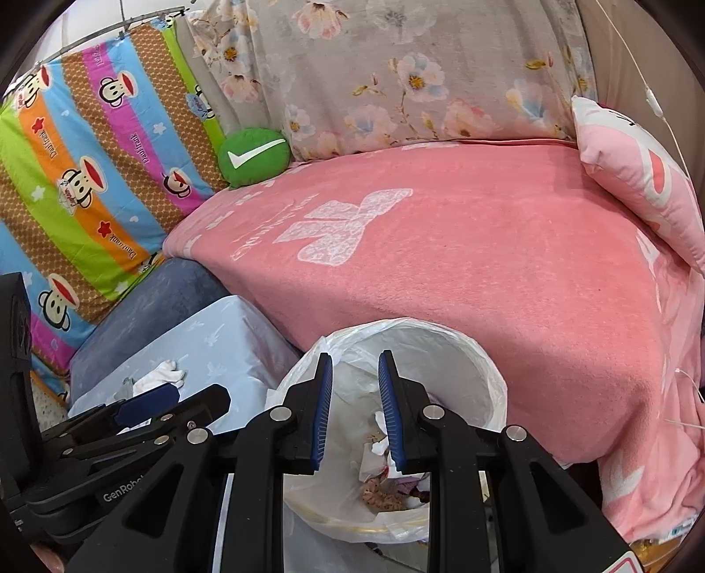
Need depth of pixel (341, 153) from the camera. 41.0 inches
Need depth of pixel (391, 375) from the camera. 4.1 inches
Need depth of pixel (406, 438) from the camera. 2.9 inches
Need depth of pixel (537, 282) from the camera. 10.6 inches
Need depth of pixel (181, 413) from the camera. 4.2 inches
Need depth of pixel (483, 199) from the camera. 16.8 inches
